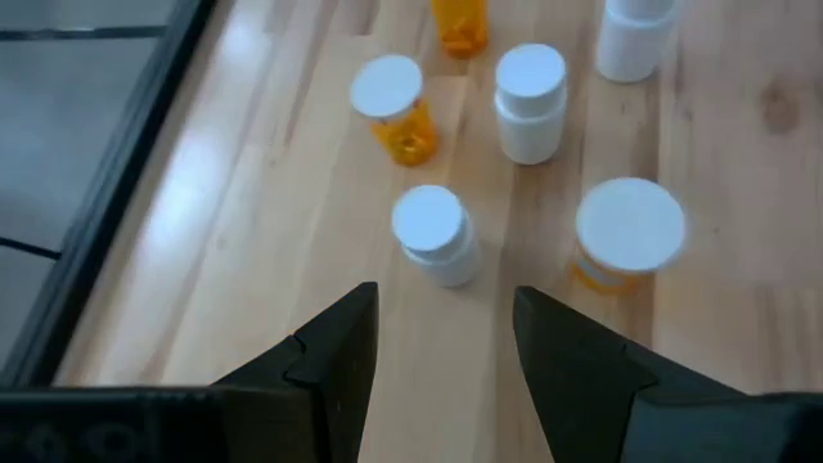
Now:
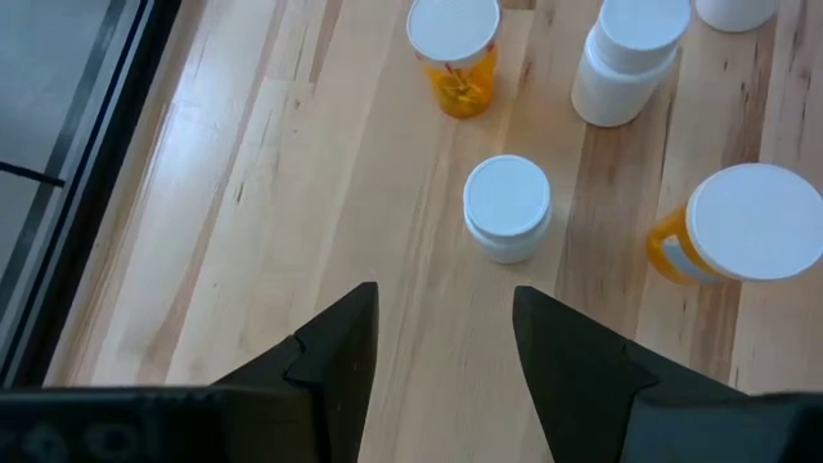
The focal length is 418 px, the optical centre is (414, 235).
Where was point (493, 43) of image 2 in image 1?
[419, 100]
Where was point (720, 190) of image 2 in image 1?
[600, 202]
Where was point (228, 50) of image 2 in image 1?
[216, 124]
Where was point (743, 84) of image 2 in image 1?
[639, 123]
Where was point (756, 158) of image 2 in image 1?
[656, 182]
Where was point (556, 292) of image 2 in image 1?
[495, 309]
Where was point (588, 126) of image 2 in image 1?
[515, 165]
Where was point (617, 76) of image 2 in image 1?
[522, 120]
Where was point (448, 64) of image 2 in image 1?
[383, 120]
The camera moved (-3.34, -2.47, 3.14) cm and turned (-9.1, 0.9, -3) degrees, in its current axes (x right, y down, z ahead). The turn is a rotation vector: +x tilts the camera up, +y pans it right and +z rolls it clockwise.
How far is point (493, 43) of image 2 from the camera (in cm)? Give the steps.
Same point in image 1: (419, 100)
Lens distortion: small
With the camera's turn undone = (419, 100) rotated by (9.1, -0.9, 3) degrees = (422, 22)
Shift in x = 422 - 493 = -71 px
Pixels from centre = 422 - 414 = 8 px
Depth = (focal length · move right - pixels from centre · move ahead) / shift = (418 · (-3.34) - 8 · 3.14) / (-71) = (-1396.12 - 25.12) / (-71) = -1421.24 / (-71) = 20.0 cm
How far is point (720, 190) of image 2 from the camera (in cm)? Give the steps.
Same point in image 1: (600, 202)
Lens distortion: small
With the camera's turn undone = (600, 202) rotated by (9.1, -0.9, 3) degrees = (600, 144)
Shift in x = 600 - 720 = -120 px
Pixels from centre = 600 - 414 = 186 px
Depth = (focal length · move right - pixels from centre · move ahead) / shift = (418 · (-3.34) - 186 · 3.14) / (-120) = (-1396.12 - 584.04) / (-120) = -1980.16 / (-120) = 16.5 cm
